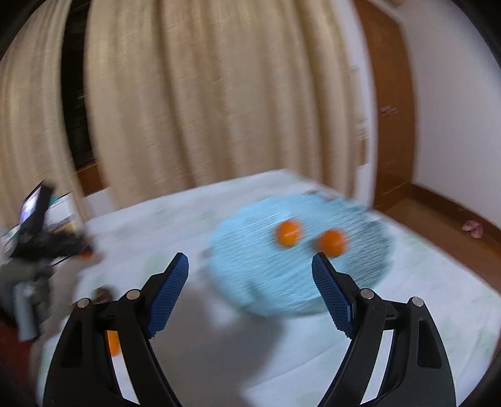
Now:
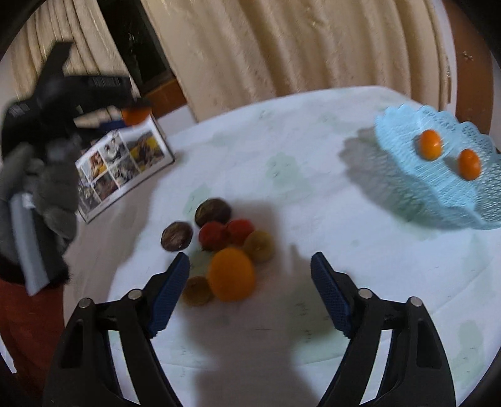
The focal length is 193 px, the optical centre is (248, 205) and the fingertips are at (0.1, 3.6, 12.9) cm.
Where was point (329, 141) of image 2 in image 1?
[199, 240]
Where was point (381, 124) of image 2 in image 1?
[228, 227]
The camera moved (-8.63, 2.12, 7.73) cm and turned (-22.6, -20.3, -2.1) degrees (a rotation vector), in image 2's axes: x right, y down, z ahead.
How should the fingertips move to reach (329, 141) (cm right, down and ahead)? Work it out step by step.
Same point in image 1: (199, 240)
Lens distortion: too large to triangulate
Estimated depth ≈ 25.9 cm
Right of the camera ≈ 12.1 cm
Down from the camera ≈ -9.6 cm
Offset = (right, down, depth) − fingertips = (12.1, -9.6, 25.9) − (0.1, 3.6, 12.9) = (12.0, -13.2, 13.0) cm
If I closed now, would that point be between the fingertips? no
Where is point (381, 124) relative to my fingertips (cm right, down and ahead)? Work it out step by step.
Same point in image 1: (228, 227)
Lens distortion: too large to triangulate
Estimated depth ≈ 16.8 cm
Right of the camera ≈ 15.2 cm
Down from the camera ≈ -9.2 cm
Offset = (right, down, depth) − fingertips = (15.2, -9.2, 16.8) − (0.1, 3.6, 12.9) = (15.1, -12.8, 3.9) cm
If I closed now, would that point be between the fingertips? no
